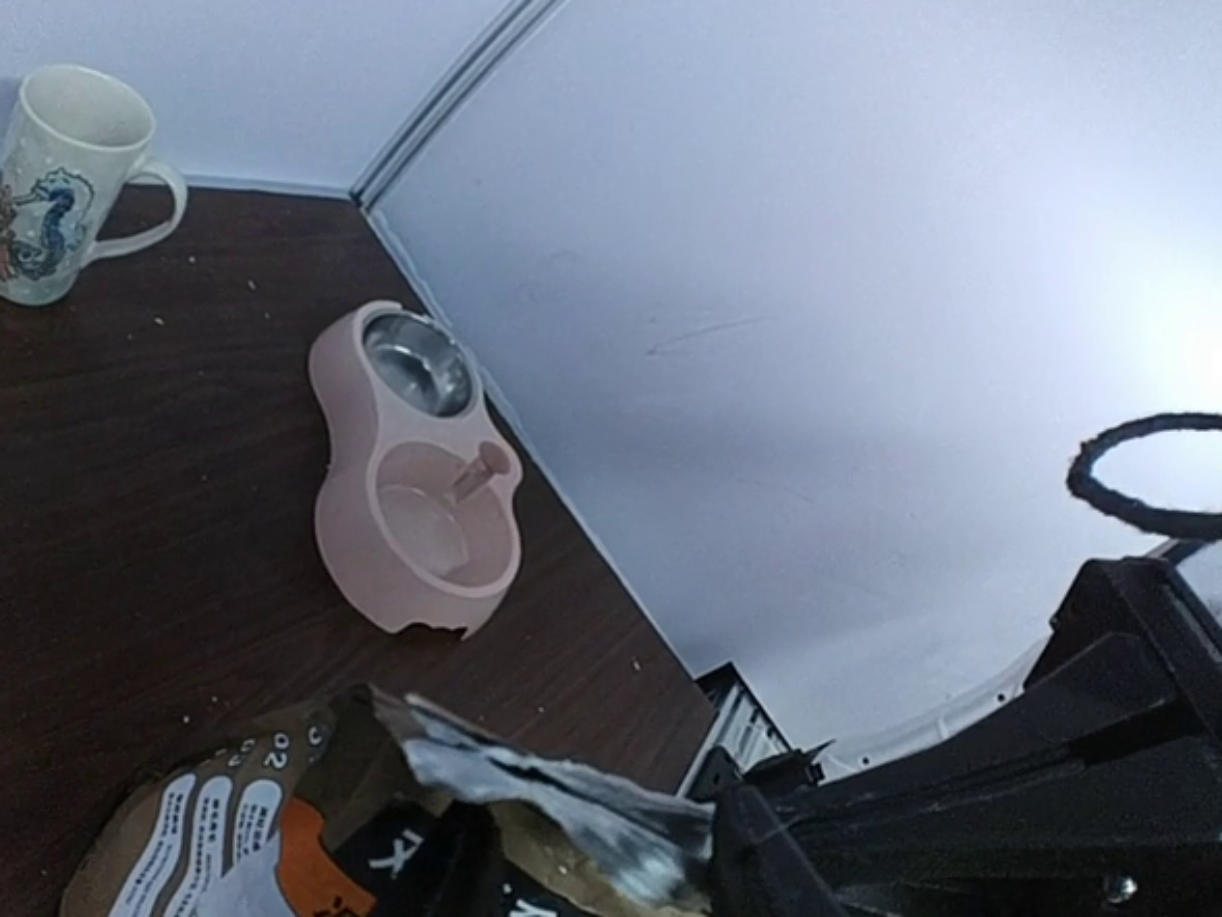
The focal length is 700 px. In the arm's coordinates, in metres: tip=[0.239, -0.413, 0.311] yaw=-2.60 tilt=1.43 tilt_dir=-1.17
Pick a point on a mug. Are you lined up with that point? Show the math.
Mug: pixel (34, 241)
Going straight down, the gripper lands: below the picture
Error right in the picture ~ -0.266 m
Error up in the picture ~ 0.283 m
Picture right, in the arm's axes = (cos(yaw), sin(yaw)) = (cos(-2.60), sin(-2.60)) = (-0.857, -0.516)
Picture up, in the arm's axes = (-sin(yaw), cos(yaw)) = (0.516, -0.857)
Move = error right * picture right + error up * picture up = -0.266 * (-0.857, -0.516) + 0.283 * (0.516, -0.857) = (0.374, -0.105) m
New position = tip + move = (0.239, -0.413) + (0.374, -0.105) = (0.613, -0.518) m
Length of the move = sqrt(0.374**2 + (-0.105)**2) = 0.388 m
Lined up (within 0.02 m)? 0.388 >= 0.02, so no
